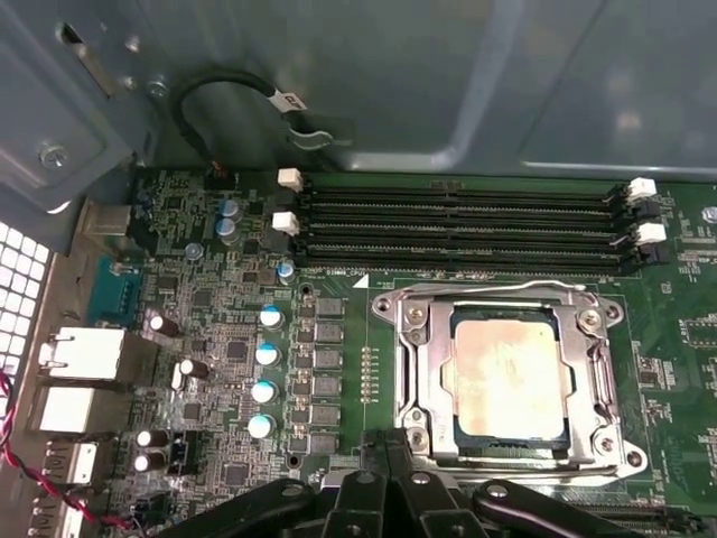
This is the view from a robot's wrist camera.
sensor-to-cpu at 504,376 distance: 17 centimeters
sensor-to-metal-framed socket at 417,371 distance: 17 centimeters
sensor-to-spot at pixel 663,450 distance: 16 centimeters
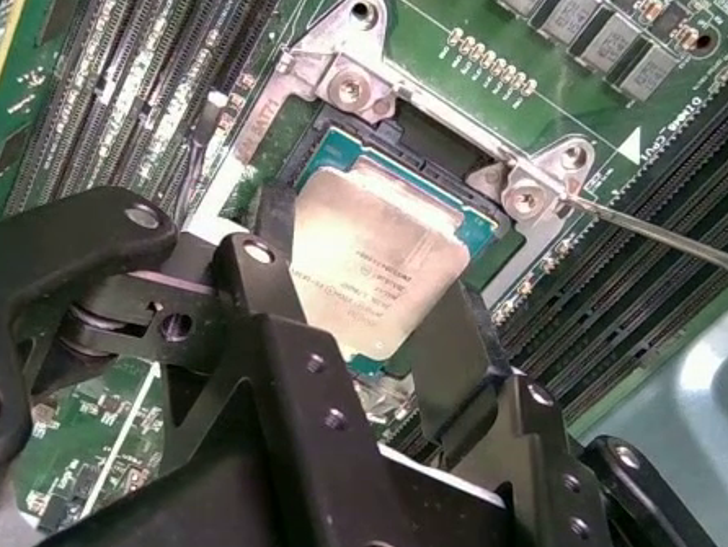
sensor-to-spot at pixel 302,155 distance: 14 centimeters
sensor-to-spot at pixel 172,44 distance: 13 centimeters
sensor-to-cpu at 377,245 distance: 15 centimeters
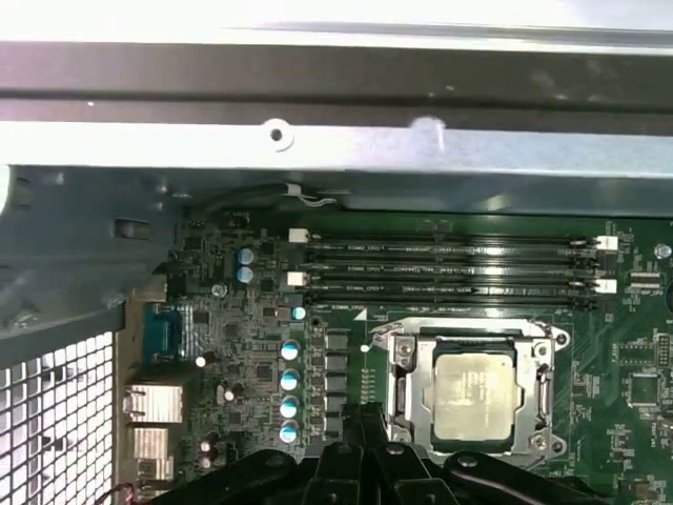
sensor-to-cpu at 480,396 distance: 20 centimeters
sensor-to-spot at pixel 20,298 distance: 9 centimeters
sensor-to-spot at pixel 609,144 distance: 6 centimeters
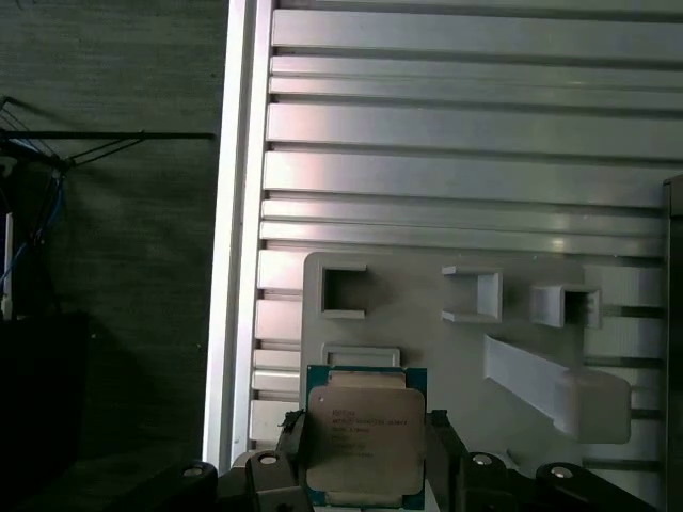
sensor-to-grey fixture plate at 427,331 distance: 33 centimeters
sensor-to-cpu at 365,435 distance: 15 centimeters
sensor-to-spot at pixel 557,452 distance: 32 centimeters
